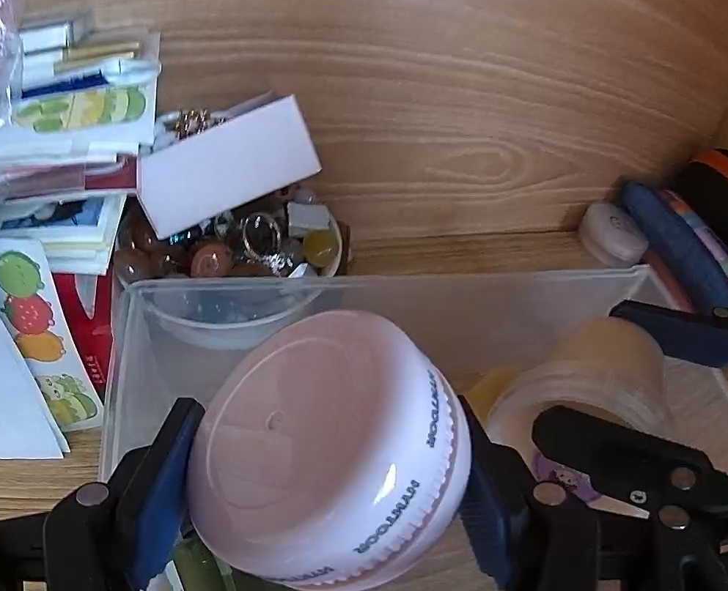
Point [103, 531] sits 6.2 cm from the camera.
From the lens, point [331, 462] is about 7.3 cm away.
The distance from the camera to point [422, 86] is 23.9 cm.
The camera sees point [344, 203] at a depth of 27.9 cm.
